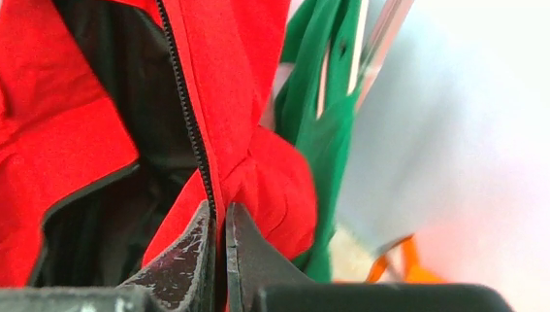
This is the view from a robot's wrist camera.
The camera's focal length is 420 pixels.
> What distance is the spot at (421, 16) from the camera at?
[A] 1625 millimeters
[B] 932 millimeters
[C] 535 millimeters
C
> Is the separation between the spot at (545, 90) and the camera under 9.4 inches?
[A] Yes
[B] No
B
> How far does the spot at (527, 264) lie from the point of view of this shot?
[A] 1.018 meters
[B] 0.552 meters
B
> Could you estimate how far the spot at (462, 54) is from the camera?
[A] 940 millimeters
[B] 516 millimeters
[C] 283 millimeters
B
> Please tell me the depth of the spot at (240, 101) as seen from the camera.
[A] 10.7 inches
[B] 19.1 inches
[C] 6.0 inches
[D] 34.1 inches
C
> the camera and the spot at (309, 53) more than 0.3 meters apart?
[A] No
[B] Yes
B
